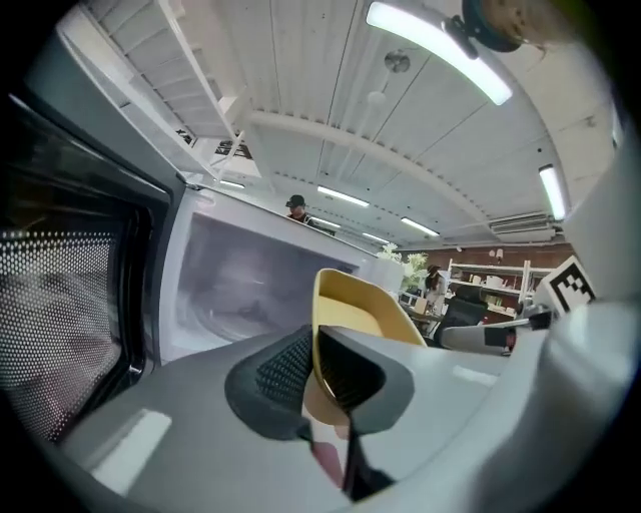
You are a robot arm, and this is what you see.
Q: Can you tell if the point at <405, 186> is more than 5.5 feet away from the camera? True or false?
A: true
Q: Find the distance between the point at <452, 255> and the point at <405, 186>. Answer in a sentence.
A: The estimated distance from the point at <405, 186> to the point at <452, 255> is 8.1 feet.
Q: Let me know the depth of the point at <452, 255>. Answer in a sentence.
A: The distance from the camera to the point at <452, 255> comes out to 11.0 feet.
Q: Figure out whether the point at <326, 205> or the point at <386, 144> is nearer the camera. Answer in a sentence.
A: Of the point at <386, 144> and the point at <326, 205>, the shallower in depth is the point at <386, 144>.
